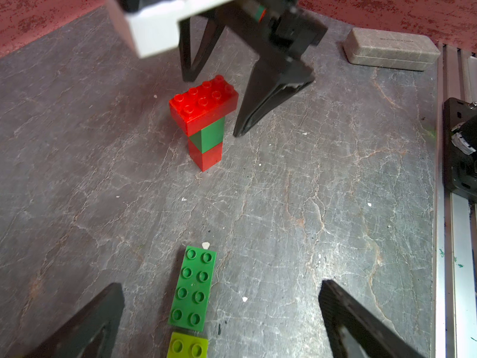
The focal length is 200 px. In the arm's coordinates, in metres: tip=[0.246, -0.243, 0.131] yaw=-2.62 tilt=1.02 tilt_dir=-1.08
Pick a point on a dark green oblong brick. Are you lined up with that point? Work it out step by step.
Dark green oblong brick: pixel (193, 288)
Where the gripper would land if it went straight down: (215, 300)
Error right in the image ~ -0.021 m
Error up in the image ~ 0.009 m
Image right, in the arm's axes = (cos(yaw), sin(yaw)) = (cos(-2.62), sin(-2.62)) = (-0.867, -0.498)
Image up, in the arm's axes = (-sin(yaw), cos(yaw)) = (0.498, -0.867)
Move = error right * image right + error up * image up = -0.021 * (-0.867, -0.498) + 0.009 * (0.498, -0.867) = (0.023, 0.003) m
Goal = tip + move = (0.246, -0.243) + (0.023, 0.003) = (0.269, -0.240) m
Length of the move = sqrt(0.023**2 + 0.003**2) = 0.023 m
Lined up (within 0.02 m)? 0.023 >= 0.02, so no
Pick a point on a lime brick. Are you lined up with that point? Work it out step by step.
Lime brick: pixel (188, 345)
Where the gripper would land if it went straight down: (215, 300)
Error right in the image ~ -0.023 m
Error up in the image ~ -0.030 m
Image right, in the arm's axes = (cos(yaw), sin(yaw)) = (cos(-2.62), sin(-2.62)) = (-0.867, -0.498)
Image up, in the arm's axes = (-sin(yaw), cos(yaw)) = (0.498, -0.867)
Move = error right * image right + error up * image up = -0.023 * (-0.867, -0.498) + (-0.030) * (0.498, -0.867) = (0.005, 0.037) m
Goal = tip + move = (0.246, -0.243) + (0.005, 0.037) = (0.251, -0.206) m
Length of the move = sqrt(0.005**2 + 0.037**2) = 0.037 m
Lined up (within 0.02 m)? 0.037 >= 0.02, so no
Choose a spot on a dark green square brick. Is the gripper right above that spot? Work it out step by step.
Dark green square brick: pixel (209, 133)
Where the gripper would land if it went straight down: (215, 300)
Error right in the image ~ -0.010 m
Error up in the image ~ 0.147 m
Image right, in the arm's axes = (cos(yaw), sin(yaw)) = (cos(-2.62), sin(-2.62)) = (-0.867, -0.498)
Image up, in the arm's axes = (-sin(yaw), cos(yaw)) = (0.498, -0.867)
Move = error right * image right + error up * image up = -0.010 * (-0.867, -0.498) + 0.147 * (0.498, -0.867) = (0.082, -0.122) m
Goal = tip + move = (0.246, -0.243) + (0.082, -0.122) = (0.328, -0.365) m
Length of the move = sqrt(0.082**2 + (-0.122)**2) = 0.147 m
Lined up (within 0.02 m)? 0.147 >= 0.02, so no
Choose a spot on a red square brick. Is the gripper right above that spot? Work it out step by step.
Red square brick: pixel (206, 157)
Where the gripper would land if it went straight down: (215, 300)
Error right in the image ~ -0.015 m
Error up in the image ~ 0.144 m
Image right, in the arm's axes = (cos(yaw), sin(yaw)) = (cos(-2.62), sin(-2.62)) = (-0.867, -0.498)
Image up, in the arm's axes = (-sin(yaw), cos(yaw)) = (0.498, -0.867)
Move = error right * image right + error up * image up = -0.015 * (-0.867, -0.498) + 0.144 * (0.498, -0.867) = (0.085, -0.117) m
Goal = tip + move = (0.246, -0.243) + (0.085, -0.117) = (0.331, -0.360) m
Length of the move = sqrt(0.085**2 + (-0.117)**2) = 0.145 m
Lined up (within 0.02 m)? 0.145 >= 0.02, so no
